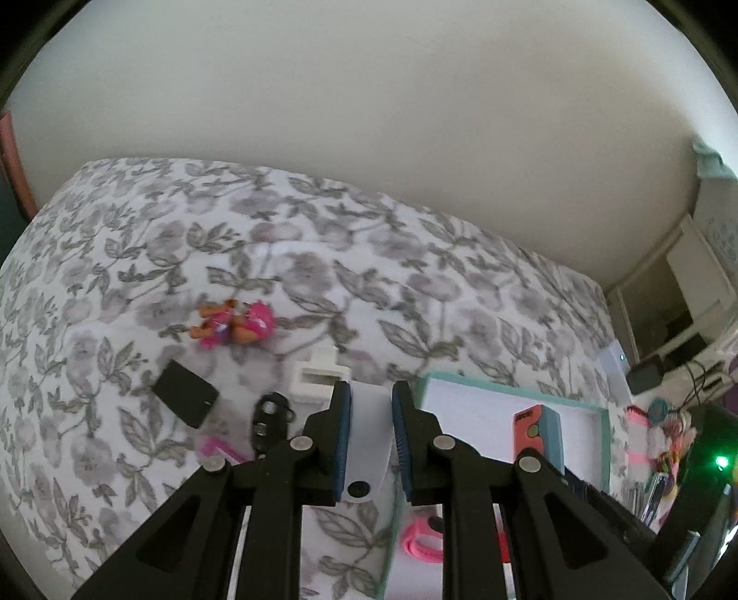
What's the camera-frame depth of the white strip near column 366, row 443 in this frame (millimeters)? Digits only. 109
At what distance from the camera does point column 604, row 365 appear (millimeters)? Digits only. 344
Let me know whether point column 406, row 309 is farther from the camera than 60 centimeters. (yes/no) no
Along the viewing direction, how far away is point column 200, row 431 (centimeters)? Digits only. 20.8
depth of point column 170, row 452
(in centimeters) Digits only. 19.0
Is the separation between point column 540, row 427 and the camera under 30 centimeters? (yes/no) yes
